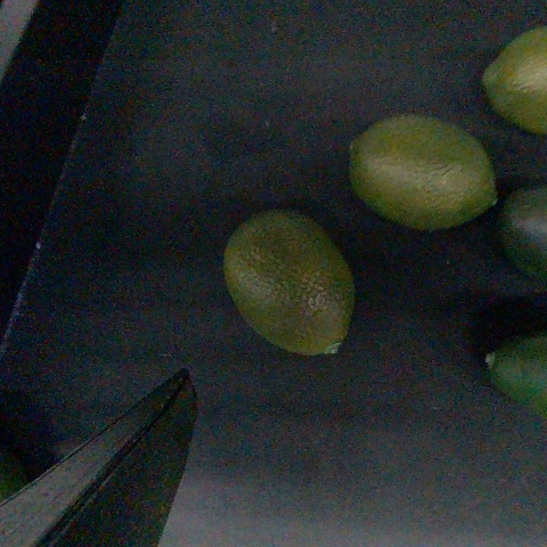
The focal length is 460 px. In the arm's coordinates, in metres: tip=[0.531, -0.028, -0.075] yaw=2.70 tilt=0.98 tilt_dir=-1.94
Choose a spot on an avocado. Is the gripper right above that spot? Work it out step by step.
Avocado: at (288, 282)
Spot straight below the gripper: (376, 448)
Offset right in the image ≈ -0.041 m
Offset up in the image ≈ 0.072 m
Image right, in the arm's axes = (cos(yaw), sin(yaw)) = (cos(2.70), sin(2.70)) = (-0.904, 0.427)
Image up, in the arm's axes = (-sin(yaw), cos(yaw)) = (-0.427, -0.904)
Move = offset right × image right + offset up × image up = -0.041 × (-0.904, 0.427) + 0.072 × (-0.427, -0.904) = (0.006, -0.083) m
New position = tip + move = (0.531, -0.028) + (0.006, -0.083) = (0.537, -0.111) m
Distance to move = √(0.006² + (-0.083)²) = 0.083 m
Lined up (within 0.02 m)? 0.083 ≥ 0.02, so no
